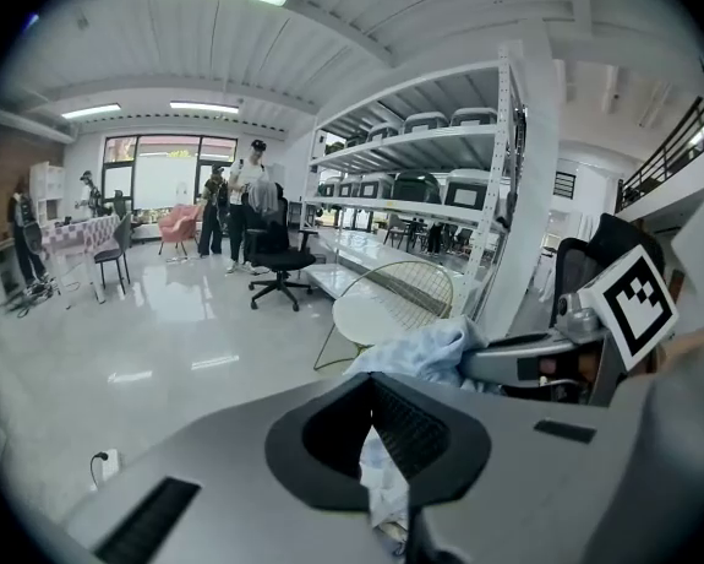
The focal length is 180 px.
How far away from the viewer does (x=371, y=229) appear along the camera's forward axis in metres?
6.825

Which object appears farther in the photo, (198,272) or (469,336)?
(198,272)

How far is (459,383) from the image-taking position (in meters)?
0.140

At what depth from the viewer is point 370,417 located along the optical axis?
0.094m

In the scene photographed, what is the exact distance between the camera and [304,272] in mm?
2355

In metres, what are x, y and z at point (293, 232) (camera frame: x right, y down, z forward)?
(-1.513, -1.263, 4.554)

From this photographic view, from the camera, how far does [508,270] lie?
921 mm

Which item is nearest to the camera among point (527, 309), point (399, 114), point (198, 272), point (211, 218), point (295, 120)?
point (399, 114)

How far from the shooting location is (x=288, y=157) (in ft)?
13.273

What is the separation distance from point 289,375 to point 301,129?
4662mm

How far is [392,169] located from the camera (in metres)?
1.641

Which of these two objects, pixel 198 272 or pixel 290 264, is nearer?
pixel 290 264

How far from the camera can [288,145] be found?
390.8 cm

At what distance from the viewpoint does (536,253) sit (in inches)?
30.59

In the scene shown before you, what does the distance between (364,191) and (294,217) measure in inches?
154.48

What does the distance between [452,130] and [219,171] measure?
3323mm

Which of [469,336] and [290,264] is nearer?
[469,336]

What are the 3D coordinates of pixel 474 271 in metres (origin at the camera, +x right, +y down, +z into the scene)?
(0.552, -0.046, 0.731)

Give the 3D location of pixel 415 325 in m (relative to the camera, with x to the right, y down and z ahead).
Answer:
(0.491, 0.341, 1.359)

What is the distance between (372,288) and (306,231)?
35.51 inches

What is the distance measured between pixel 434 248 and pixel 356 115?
3.221m

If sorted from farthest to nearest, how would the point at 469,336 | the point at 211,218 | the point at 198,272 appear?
the point at 211,218 → the point at 198,272 → the point at 469,336

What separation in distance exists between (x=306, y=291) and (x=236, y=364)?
3.791 feet
